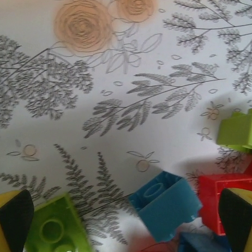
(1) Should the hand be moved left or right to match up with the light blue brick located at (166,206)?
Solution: right
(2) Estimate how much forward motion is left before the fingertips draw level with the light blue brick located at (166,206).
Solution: approx. 1.1cm
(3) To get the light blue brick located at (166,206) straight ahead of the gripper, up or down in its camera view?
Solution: down
